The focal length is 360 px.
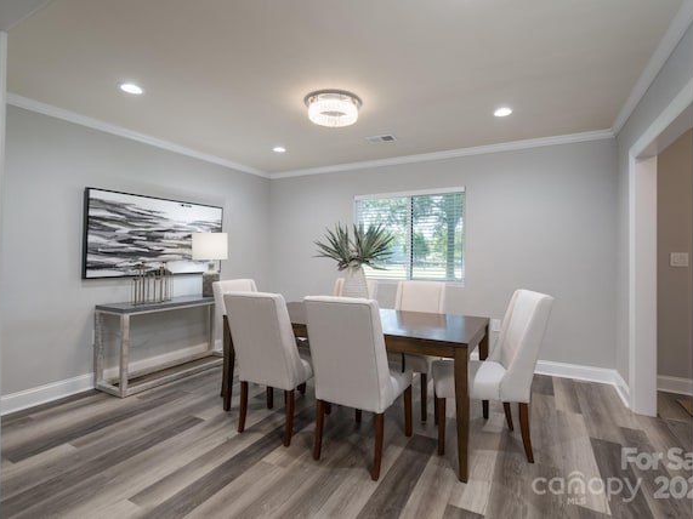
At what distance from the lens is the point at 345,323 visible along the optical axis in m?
1.92

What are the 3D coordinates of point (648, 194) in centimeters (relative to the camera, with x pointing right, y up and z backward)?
(227, 49, -264)

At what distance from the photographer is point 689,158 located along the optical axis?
299 cm

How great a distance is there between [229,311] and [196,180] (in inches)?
96.0

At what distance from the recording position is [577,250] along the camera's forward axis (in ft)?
11.3

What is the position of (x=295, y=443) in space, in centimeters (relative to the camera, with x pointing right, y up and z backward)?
(-32, -119, -235)

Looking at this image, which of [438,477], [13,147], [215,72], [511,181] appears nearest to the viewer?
[438,477]

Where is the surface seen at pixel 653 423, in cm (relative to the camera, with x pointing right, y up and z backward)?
(220, -118, -252)

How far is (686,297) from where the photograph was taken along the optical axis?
3041 mm

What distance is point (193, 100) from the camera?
110 inches

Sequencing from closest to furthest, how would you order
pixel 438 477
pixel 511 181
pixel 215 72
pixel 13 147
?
pixel 438 477
pixel 215 72
pixel 13 147
pixel 511 181

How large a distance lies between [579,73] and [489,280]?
83.1 inches

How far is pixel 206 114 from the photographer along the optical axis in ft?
10.1

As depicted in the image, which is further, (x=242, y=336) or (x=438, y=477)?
(x=242, y=336)

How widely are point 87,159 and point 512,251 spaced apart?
4.11m

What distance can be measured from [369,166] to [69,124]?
117 inches

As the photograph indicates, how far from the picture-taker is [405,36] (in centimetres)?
194

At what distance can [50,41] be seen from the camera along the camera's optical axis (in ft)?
6.83

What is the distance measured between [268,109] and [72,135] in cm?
172

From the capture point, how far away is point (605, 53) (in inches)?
80.9

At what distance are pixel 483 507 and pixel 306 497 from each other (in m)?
0.86

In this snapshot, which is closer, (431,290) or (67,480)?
(67,480)

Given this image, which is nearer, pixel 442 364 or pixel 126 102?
pixel 442 364
